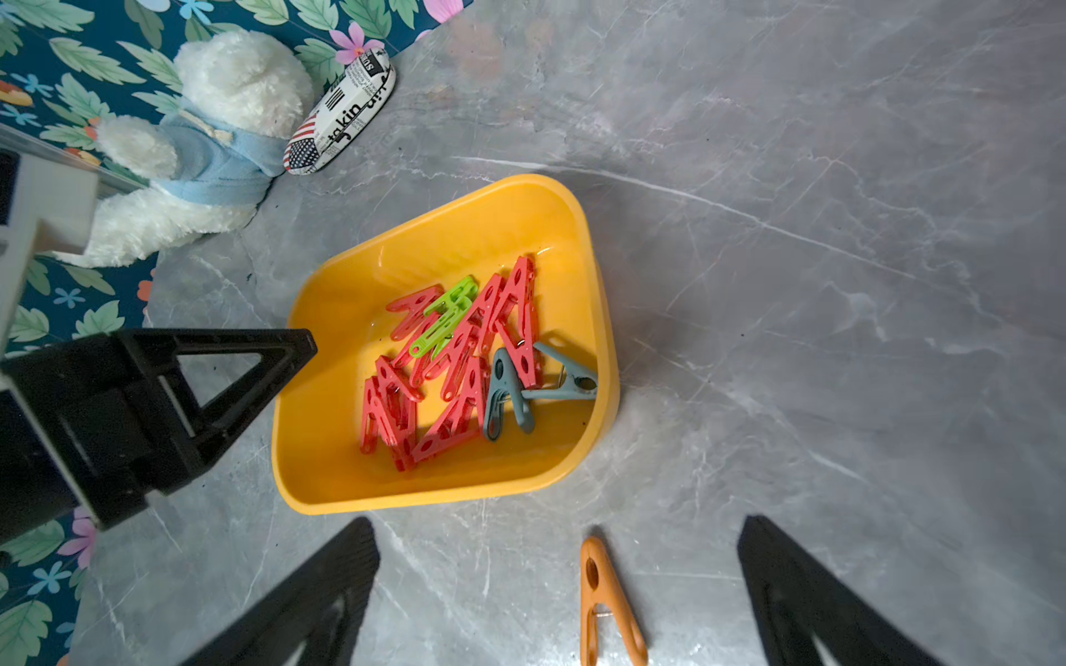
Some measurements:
Distance between the orange clothespin seen at (606,600) and the printed case seen at (340,120) please
Don't use digits.
Four hundred sixty-six millimetres.
From this vantage point, how far off is the white plush toy? Don't use digits.
Three hundred ninety-two millimetres.
How long is the printed case from one end to the other? Don't use digits.
One hundred fifty-nine millimetres.
